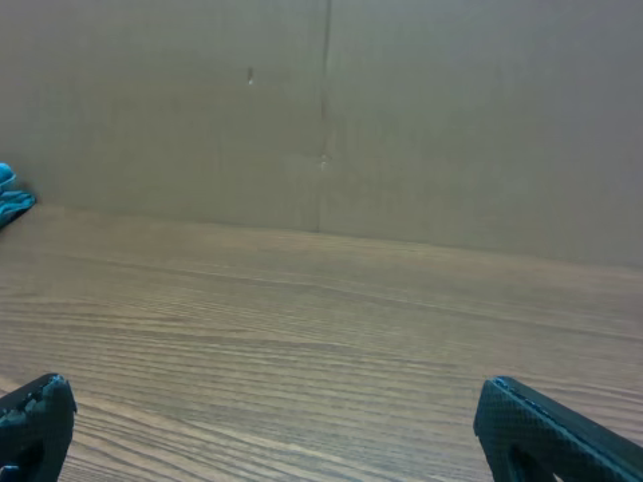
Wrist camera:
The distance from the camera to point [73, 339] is 39.7 cm.
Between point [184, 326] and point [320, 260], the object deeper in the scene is point [320, 260].
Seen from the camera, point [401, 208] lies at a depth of 61.4 cm.
